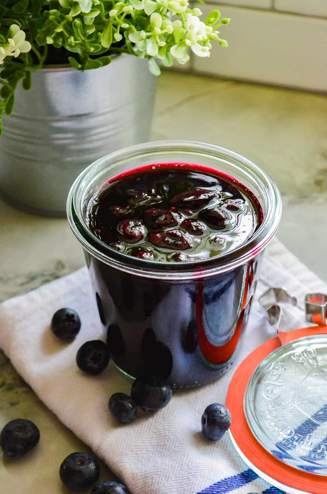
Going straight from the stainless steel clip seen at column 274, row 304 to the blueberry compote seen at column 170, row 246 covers 93mm.
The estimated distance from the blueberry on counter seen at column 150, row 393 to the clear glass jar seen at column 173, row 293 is 51mm.
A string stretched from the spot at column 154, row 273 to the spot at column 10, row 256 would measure 157mm.
